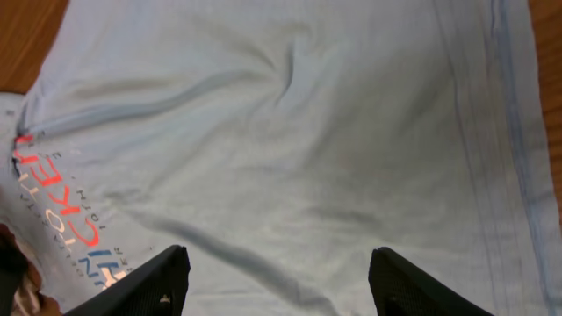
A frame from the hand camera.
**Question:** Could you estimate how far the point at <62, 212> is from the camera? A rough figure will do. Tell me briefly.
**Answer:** Approximately 39 centimeters.

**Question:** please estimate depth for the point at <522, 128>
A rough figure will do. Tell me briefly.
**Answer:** Roughly 15 centimeters.

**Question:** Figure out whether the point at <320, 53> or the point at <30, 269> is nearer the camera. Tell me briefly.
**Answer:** The point at <320, 53> sits closer.

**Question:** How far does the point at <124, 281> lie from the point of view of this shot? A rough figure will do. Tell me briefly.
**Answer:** 7 centimeters from the camera.

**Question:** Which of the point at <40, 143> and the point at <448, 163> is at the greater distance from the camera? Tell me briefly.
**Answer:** That would be the point at <40, 143>.

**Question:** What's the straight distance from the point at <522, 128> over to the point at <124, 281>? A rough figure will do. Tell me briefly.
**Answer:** About 19 centimeters apart.

